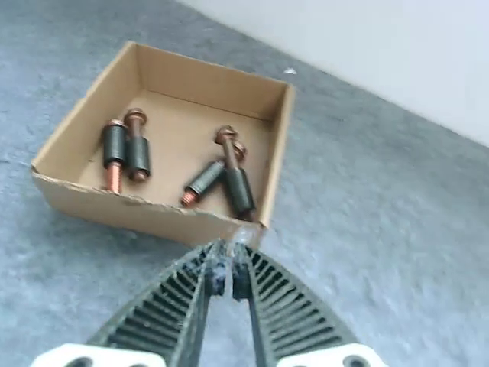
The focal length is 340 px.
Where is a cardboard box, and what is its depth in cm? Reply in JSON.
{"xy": [187, 95], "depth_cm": 33.5}
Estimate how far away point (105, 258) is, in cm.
23.7
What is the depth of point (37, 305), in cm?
21.3
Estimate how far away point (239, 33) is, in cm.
43.8
